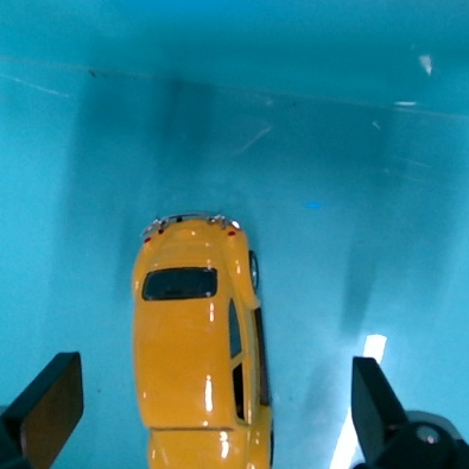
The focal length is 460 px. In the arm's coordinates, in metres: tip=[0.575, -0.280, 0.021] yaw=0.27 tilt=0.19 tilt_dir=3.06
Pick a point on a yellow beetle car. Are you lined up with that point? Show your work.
Yellow beetle car: pixel (198, 359)
Going straight down, the gripper lands at: (220, 366)
Error right in the picture ≈ -0.004 m
Error up in the picture ≈ 0.008 m
Picture right, in the arm's axes = (cos(yaw), sin(yaw)) = (cos(0.27), sin(0.27)) = (0.964, 0.267)
Picture up, in the arm's axes = (-sin(yaw), cos(yaw)) = (-0.267, 0.964)
Move = error right × picture right + error up × picture up = -0.004 × (0.964, 0.267) + 0.008 × (-0.267, 0.964) = (-0.006, 0.007) m
Goal = tip + move = (0.575, -0.280) + (-0.006, 0.007) = (0.569, -0.273) m
Distance to move = √((-0.006)² + 0.007²) = 0.009 m
Lined up (within 0.02 m)? 0.009 < 0.02, so yes
